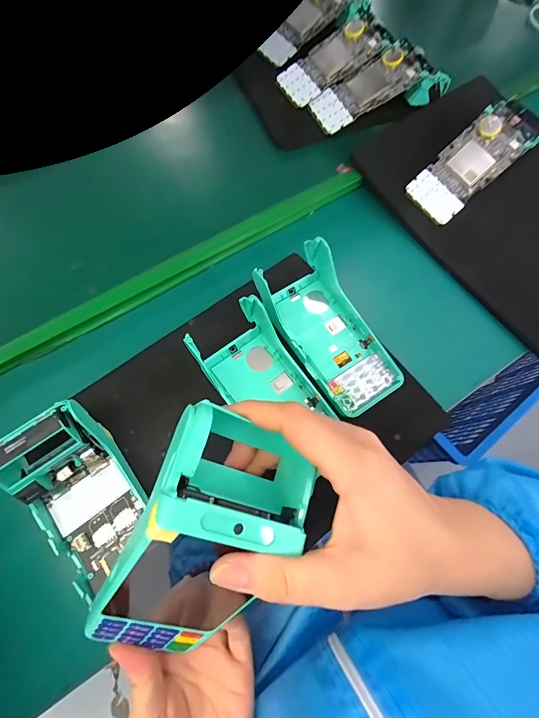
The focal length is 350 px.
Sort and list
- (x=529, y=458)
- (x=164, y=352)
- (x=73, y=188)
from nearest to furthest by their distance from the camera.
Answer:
(x=164, y=352), (x=73, y=188), (x=529, y=458)

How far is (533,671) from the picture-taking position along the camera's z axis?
176 mm

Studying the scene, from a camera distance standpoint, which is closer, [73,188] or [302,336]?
[302,336]

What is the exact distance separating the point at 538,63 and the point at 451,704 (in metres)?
0.894

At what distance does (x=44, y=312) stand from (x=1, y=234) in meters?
0.245

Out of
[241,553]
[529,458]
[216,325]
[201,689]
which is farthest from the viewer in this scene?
[529,458]

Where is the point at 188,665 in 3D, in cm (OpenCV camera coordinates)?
(-5.8, 21.9, 24.7)

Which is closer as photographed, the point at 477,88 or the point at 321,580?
the point at 321,580

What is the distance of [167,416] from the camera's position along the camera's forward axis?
0.341 m

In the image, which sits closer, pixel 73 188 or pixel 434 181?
pixel 434 181

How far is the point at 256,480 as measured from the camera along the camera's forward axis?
208 mm

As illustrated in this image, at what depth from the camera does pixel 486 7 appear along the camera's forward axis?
2.101ft

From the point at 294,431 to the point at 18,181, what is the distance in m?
1.289

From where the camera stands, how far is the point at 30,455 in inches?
12.81

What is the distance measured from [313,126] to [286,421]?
0.434 metres

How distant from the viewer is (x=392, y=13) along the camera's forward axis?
93.2cm

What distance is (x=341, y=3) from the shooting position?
1.544 ft

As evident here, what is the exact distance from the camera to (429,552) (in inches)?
6.78

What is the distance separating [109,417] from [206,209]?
1027mm

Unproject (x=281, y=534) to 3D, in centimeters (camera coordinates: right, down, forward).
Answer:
(0.6, 8.4, 16.6)

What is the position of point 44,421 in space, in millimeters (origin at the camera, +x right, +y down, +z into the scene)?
(-177, 49, 271)

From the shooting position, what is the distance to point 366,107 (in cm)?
43.3

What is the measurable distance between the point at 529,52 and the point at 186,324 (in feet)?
2.528
